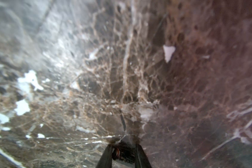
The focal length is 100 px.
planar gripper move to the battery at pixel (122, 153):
Right 0.0 in / down 0.3 in
